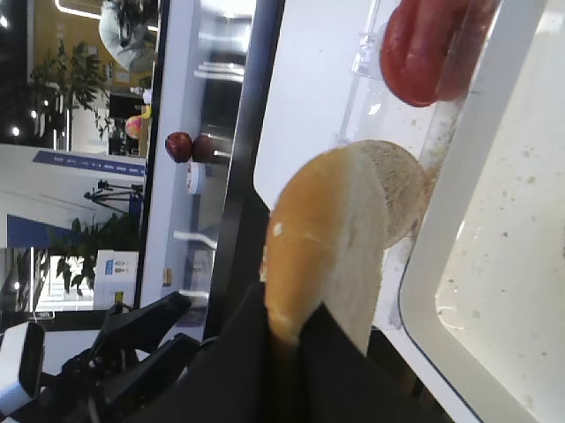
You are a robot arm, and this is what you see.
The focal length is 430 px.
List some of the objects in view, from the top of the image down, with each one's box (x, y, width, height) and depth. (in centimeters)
- red tomato: [380, 0, 117, 107], 27.6 cm
- white cutting board: [254, 0, 119, 210], 55.2 cm
- white plastic tray: [254, 0, 311, 423], 27.4 cm
- clear plastic container: [330, 0, 166, 329], 40.7 cm
- green potted plant: [31, 41, 79, 96], 482.7 cm
- dark red apple: [165, 132, 27, 31], 118.4 cm
- green potted plant: [49, 213, 91, 82], 464.9 cm
- white cardboard box: [94, 250, 45, 59], 194.4 cm

